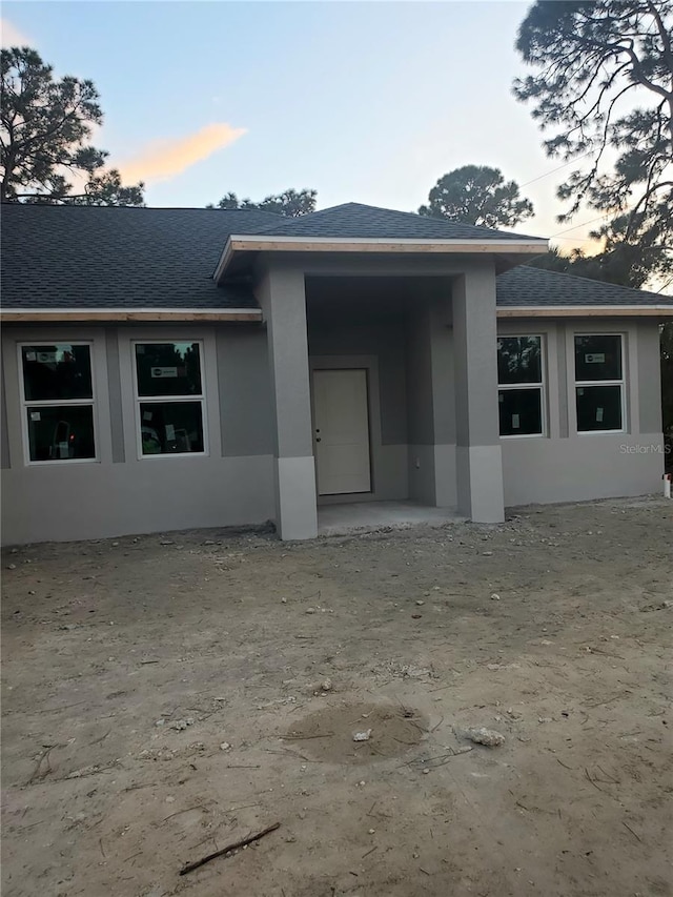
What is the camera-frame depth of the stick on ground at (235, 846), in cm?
216.6
